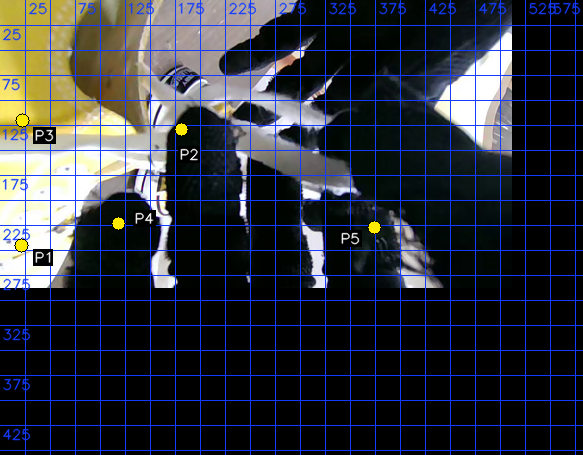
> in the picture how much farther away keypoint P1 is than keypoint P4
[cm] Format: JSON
{"estimate_cm": 8.4}
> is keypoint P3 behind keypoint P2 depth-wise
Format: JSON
{"estimate": true}
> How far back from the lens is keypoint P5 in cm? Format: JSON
{"estimate_cm": 11.0}
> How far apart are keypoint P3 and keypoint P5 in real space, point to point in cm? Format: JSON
{"estimate_cm": 12.6}
